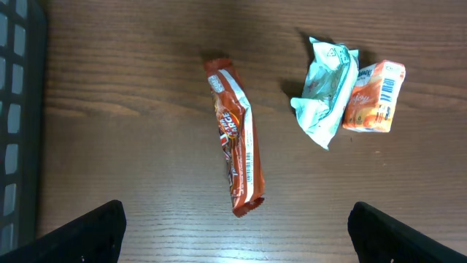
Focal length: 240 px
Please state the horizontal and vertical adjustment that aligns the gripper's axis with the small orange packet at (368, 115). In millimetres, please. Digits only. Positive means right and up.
(141, -22)
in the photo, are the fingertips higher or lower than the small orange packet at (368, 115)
Lower
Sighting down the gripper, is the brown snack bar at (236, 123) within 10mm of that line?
No
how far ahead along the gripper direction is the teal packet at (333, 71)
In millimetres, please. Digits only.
188
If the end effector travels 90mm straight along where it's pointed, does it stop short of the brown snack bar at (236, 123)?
Yes
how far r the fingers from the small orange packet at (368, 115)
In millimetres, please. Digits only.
214
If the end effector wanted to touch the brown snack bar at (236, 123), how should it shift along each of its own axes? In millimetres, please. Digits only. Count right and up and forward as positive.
(1, -32, 163)
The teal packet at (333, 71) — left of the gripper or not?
No
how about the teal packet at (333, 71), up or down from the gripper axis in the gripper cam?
up
